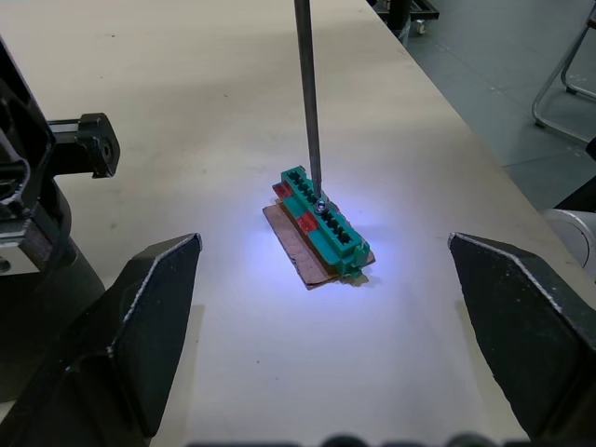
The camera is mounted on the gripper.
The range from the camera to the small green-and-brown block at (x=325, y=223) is 13 centimeters.
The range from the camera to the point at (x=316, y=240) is 13 centimeters.
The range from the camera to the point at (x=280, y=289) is 13 centimeters.
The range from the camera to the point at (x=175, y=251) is 8 centimeters.
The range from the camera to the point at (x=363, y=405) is 10 centimeters.
